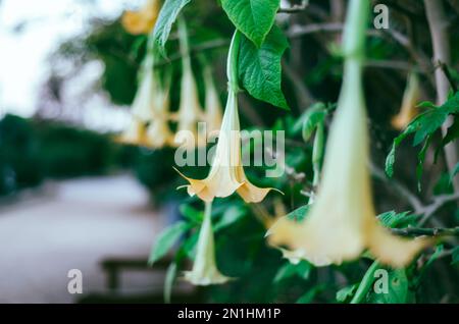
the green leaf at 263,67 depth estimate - 1.090 meters
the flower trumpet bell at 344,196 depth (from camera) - 0.746 meters
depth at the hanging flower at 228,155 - 1.046 meters
